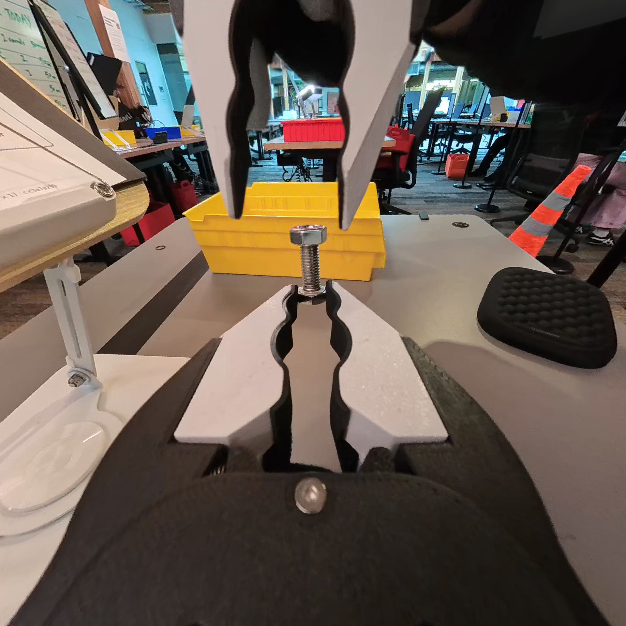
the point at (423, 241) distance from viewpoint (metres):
0.531
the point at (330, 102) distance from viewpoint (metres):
4.316
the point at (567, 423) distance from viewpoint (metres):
0.220
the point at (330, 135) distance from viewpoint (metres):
1.524
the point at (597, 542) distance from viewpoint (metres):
0.160
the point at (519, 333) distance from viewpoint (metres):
0.287
